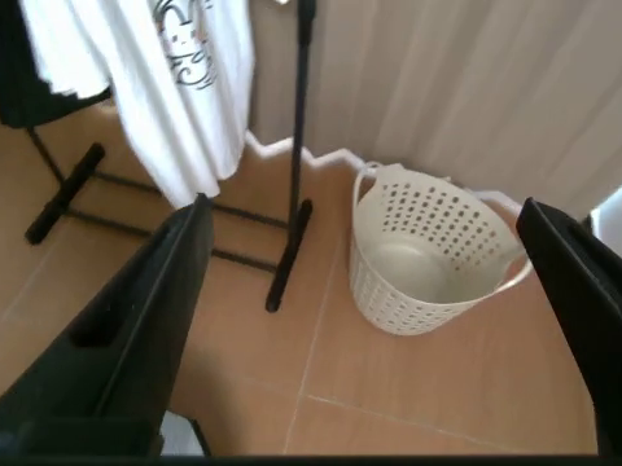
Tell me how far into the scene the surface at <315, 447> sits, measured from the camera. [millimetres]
Around 962 mm.
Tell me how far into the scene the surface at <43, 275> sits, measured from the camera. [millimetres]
Around 1164 mm.
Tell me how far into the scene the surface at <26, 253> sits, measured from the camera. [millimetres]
Around 1192 mm.
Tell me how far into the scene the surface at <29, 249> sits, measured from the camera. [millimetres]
Around 1197 mm.
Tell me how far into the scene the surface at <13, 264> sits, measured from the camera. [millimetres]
Around 1172 mm.
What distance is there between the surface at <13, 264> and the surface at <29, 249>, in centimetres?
It comes to 5.4 cm.
